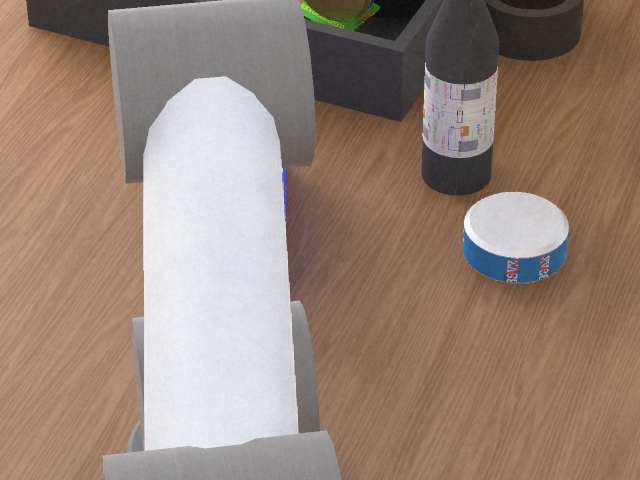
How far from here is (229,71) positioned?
1324mm

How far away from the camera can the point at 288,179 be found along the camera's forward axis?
1.858 m

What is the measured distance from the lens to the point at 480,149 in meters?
1.817

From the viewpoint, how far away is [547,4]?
2.055 metres

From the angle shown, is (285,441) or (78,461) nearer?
(285,441)

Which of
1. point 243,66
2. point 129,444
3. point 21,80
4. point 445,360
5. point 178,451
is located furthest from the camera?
point 21,80

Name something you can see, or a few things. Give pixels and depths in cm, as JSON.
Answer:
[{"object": "can", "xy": [515, 237], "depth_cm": 174.1}]

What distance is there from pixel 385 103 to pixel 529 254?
0.840 ft

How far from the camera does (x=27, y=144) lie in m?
1.898

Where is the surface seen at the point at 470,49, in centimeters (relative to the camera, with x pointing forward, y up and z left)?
(175.1, 15.4, -12.2)

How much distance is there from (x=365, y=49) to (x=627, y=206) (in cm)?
26.7

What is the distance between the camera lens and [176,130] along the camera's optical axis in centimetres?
129.8

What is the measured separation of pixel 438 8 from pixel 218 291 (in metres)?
0.788

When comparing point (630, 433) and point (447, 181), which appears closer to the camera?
point (630, 433)

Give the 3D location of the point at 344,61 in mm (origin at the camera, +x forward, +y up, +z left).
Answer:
(1909, 157, -22)

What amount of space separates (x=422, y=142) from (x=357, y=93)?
0.250ft

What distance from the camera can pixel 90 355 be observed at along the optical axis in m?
1.684

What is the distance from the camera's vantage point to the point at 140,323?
149.7cm
